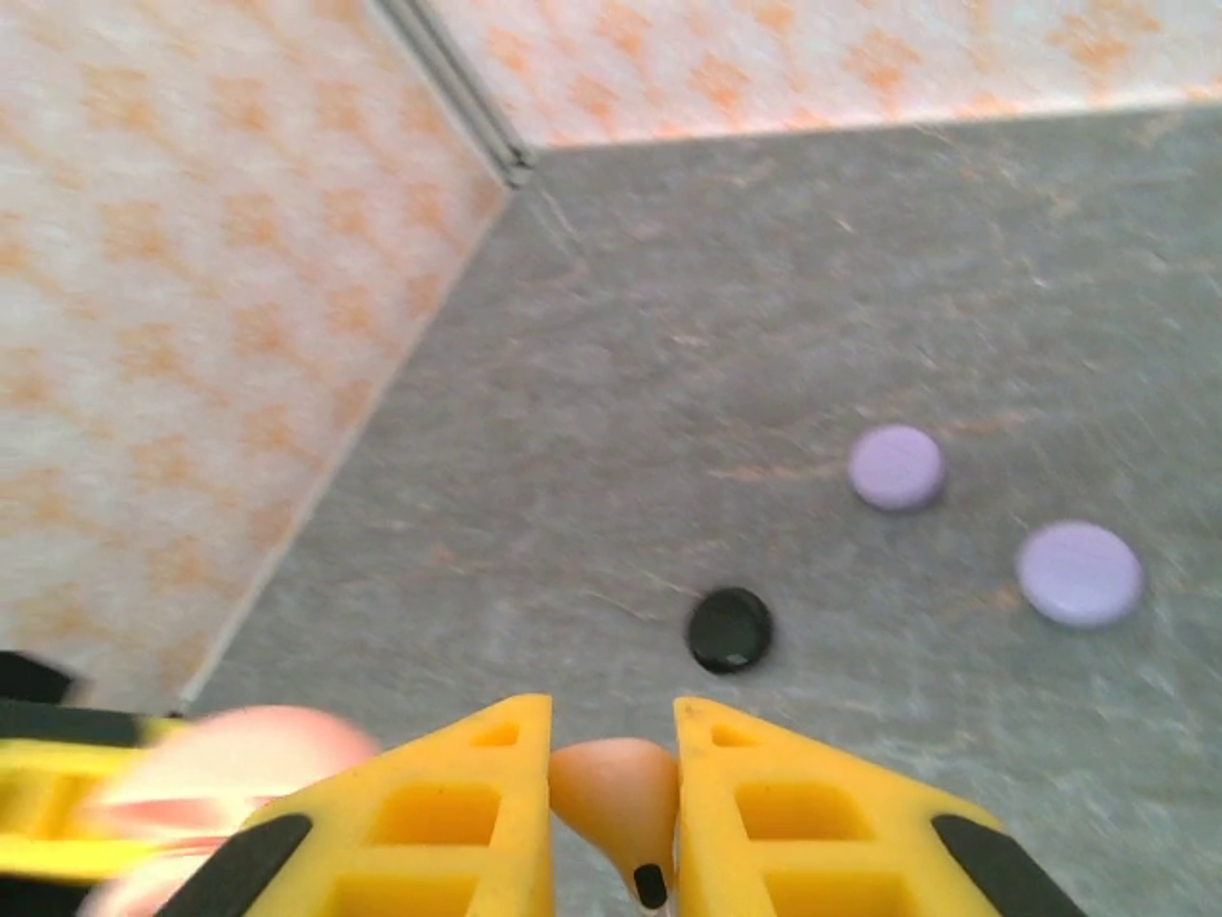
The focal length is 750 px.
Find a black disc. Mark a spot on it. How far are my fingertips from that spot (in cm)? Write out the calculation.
Where the fingertips would meet: pixel (621, 733), depth ≈ 9.3 cm
Black disc: pixel (732, 621), depth ≈ 40.6 cm
Ahead = object depth - fingertip depth = 40.6 - 9.3 = 31.3 cm
Right of the fingertips ≈ 6.1 cm
Down from the fingertips ≈ 5.7 cm
Total distance = √(ahead² + right² + down²) = √(31.3² + 6.1² + 5.7²) = 32.4 cm
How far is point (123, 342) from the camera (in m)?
0.60
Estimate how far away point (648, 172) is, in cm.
68.7
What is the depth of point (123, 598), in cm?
63.1
